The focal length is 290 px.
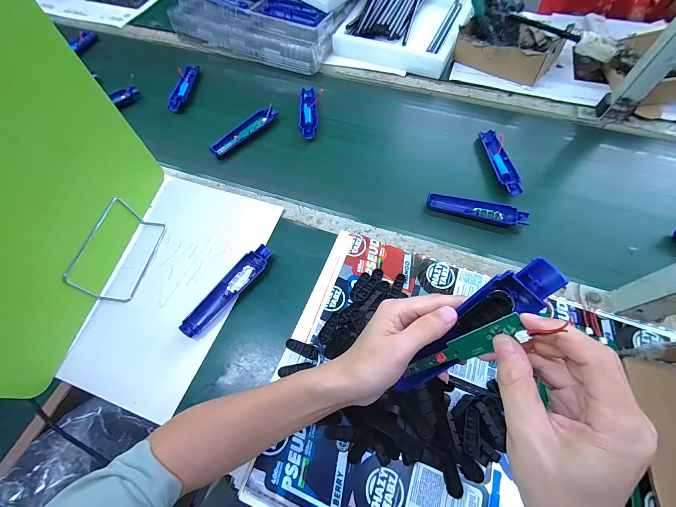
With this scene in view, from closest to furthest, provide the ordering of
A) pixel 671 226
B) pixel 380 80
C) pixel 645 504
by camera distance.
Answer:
pixel 645 504 → pixel 671 226 → pixel 380 80

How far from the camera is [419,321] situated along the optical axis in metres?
0.24

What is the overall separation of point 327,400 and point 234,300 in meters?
0.25

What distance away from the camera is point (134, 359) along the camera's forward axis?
0.42m

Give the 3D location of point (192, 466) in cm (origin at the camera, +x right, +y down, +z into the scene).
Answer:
(-14.0, 20.5, 28.0)

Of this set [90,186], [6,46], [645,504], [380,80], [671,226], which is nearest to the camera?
[6,46]

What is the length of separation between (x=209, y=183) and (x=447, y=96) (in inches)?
22.76

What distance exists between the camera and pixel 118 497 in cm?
24.5

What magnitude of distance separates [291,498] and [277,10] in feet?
3.33

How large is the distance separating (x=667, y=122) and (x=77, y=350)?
1.17 meters

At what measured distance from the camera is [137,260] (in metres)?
0.49

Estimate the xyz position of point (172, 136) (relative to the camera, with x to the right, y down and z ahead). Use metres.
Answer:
(-0.397, -0.280, 0.700)

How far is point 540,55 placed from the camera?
2.045ft

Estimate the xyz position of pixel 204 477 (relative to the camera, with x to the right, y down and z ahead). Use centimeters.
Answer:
(-13.3, 22.3, 29.0)

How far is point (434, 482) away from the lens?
1.105 feet

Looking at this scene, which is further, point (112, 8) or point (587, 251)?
point (112, 8)

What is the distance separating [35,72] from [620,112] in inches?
37.85

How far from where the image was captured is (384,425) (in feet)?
1.11

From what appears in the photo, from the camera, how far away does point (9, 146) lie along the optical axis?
0.30m

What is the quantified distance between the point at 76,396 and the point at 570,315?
108.6 cm

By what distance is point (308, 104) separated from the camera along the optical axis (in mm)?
671

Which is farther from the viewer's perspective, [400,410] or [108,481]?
[400,410]

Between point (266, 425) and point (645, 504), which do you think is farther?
point (645, 504)
